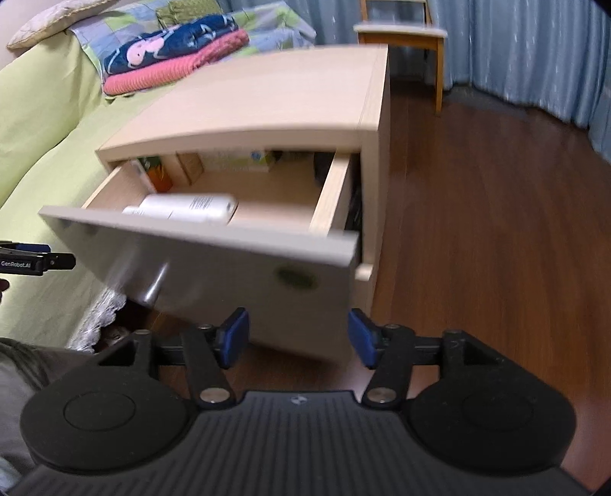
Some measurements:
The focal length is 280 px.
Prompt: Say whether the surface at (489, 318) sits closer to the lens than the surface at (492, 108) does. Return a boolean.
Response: true

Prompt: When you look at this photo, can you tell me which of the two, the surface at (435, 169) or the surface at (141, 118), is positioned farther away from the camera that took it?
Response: the surface at (435, 169)

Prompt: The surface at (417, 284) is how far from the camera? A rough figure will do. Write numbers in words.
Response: sixty-seven centimetres

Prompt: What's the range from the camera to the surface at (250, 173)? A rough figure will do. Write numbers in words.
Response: forty-one centimetres

